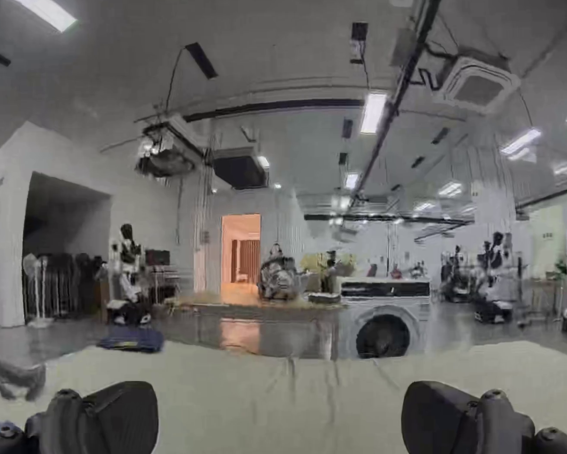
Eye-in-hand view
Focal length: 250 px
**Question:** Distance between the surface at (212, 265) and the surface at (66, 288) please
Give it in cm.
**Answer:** 392

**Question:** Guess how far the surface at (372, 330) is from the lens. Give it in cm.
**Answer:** 134

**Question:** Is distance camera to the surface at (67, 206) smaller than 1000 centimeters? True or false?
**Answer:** True

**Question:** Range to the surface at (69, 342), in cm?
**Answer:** 201

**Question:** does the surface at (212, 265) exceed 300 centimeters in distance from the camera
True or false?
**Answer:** True

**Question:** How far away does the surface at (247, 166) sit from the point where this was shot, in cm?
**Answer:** 568

